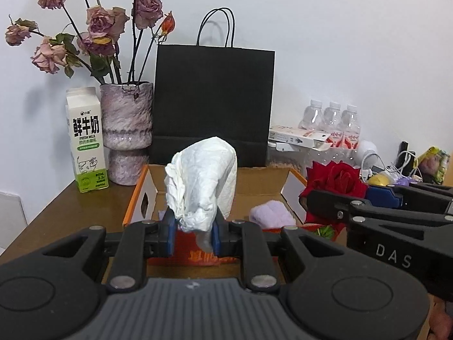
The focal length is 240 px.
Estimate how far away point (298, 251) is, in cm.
7.3
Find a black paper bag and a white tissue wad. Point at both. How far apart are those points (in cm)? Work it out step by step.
Black paper bag: pixel (210, 92), depth ≈ 49.8 cm
White tissue wad: pixel (201, 173), depth ≈ 13.2 cm
Difference across the image ≈ 14.2 cm
Depth difference = 49.8 - 13.2 = 36.6 cm
Total distance = √(difference across the image² + depth difference²) = √(14.2² + 36.6²) = 39.3 cm
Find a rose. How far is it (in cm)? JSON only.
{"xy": [147, 11], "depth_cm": 37.9}
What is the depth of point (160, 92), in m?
0.50
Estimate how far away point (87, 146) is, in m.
0.50
